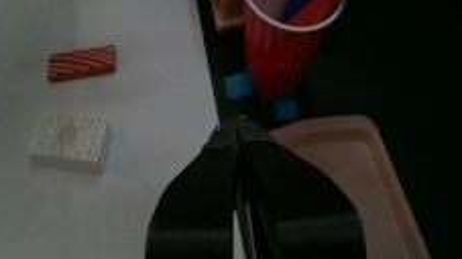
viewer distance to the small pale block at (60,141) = 0.344 metres.
